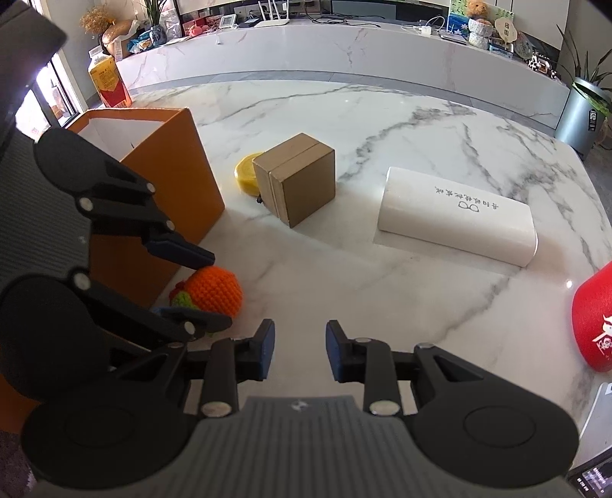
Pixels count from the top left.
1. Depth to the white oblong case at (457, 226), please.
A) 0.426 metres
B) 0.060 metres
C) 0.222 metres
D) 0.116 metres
C
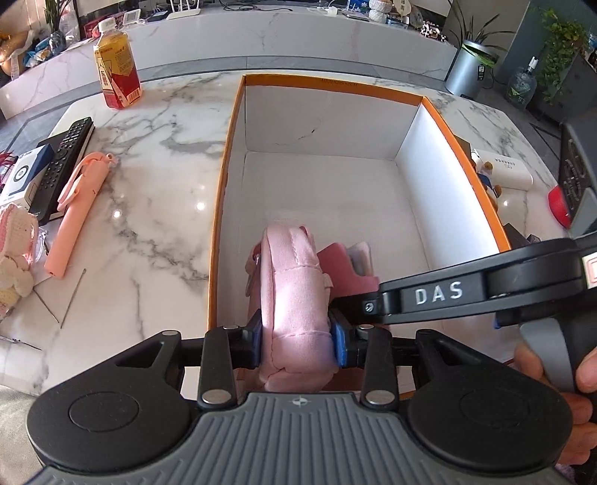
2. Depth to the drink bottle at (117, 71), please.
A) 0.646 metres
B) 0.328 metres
B
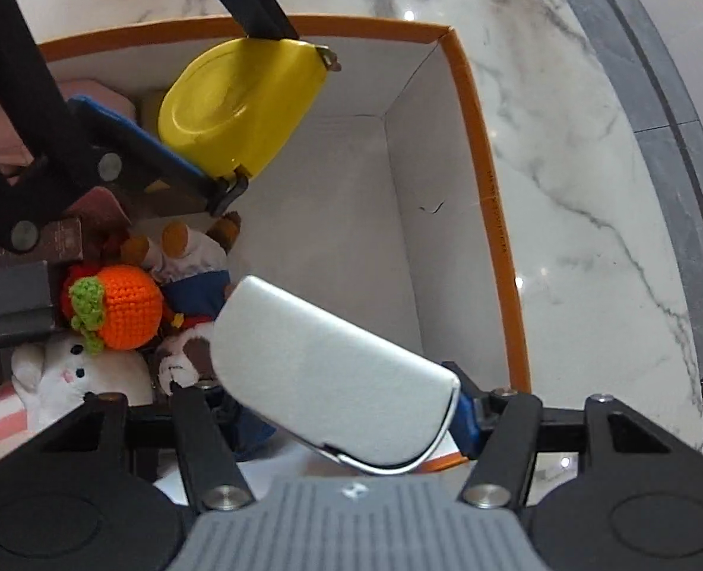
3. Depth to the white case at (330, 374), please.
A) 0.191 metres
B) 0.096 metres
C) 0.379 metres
B
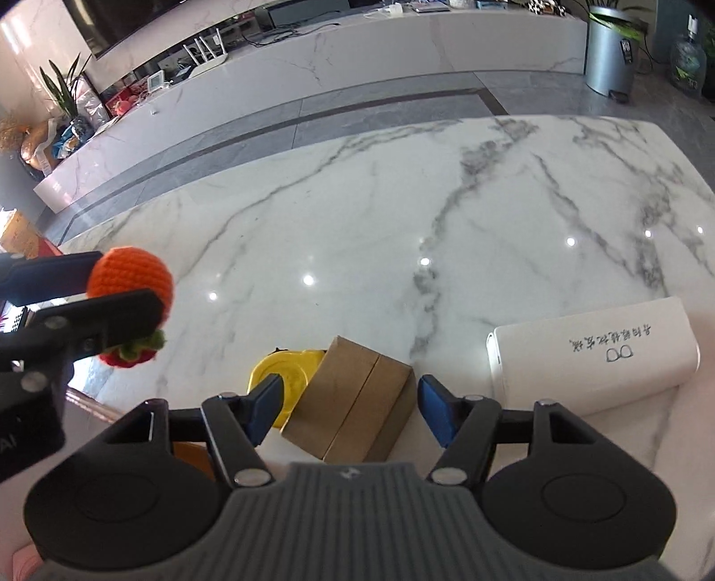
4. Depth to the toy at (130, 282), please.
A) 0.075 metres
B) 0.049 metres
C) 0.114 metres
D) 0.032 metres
C
